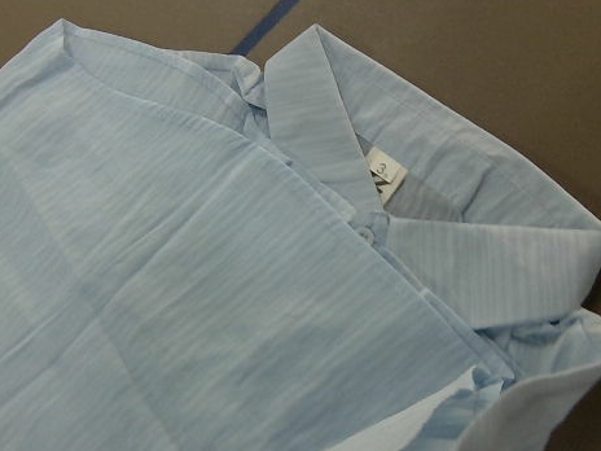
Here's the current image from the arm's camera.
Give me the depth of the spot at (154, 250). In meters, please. 0.360 m
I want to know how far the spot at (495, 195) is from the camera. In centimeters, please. 31.1 cm
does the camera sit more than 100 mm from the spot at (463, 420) yes
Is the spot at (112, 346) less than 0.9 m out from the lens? yes
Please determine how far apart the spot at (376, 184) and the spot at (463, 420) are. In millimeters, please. 130 mm
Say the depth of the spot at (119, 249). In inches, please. 14.4 in
